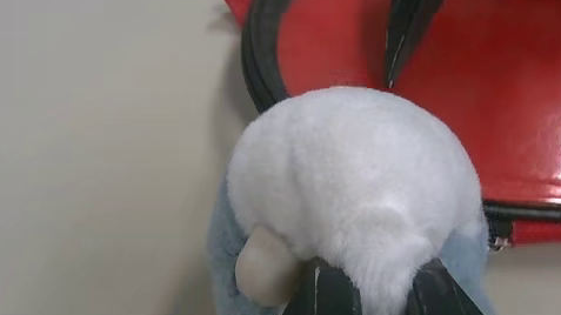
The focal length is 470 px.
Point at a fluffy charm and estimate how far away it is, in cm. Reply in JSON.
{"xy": [346, 175], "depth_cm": 8.5}
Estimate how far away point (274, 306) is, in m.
0.097
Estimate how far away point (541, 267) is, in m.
0.138
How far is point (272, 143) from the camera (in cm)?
9.5
